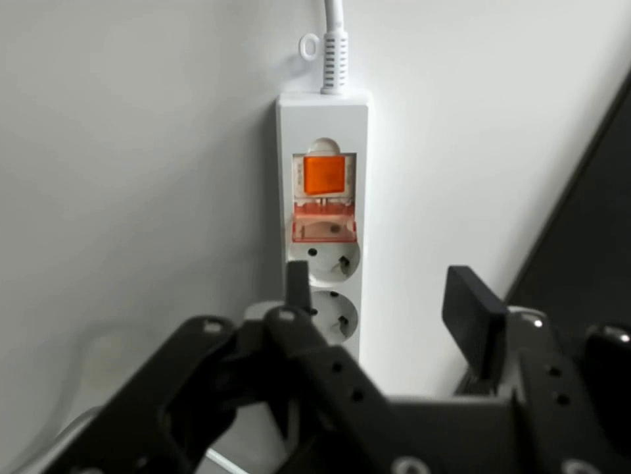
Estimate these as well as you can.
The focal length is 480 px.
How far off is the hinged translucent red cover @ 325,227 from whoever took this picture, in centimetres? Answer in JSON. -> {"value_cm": 26.2}
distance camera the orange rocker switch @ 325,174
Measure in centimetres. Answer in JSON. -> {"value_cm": 25.4}
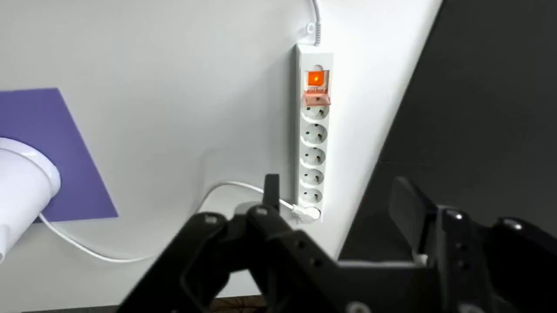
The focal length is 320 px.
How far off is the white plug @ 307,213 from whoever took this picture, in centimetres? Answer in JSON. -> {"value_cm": 57.0}
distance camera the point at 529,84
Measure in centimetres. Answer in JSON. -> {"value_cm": 49.2}
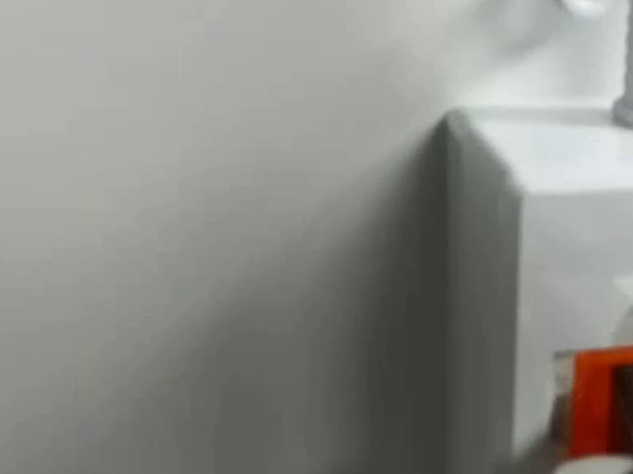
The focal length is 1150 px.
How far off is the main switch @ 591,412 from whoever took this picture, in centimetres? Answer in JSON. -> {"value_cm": 16.1}
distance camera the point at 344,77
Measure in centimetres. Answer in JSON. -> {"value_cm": 18.2}
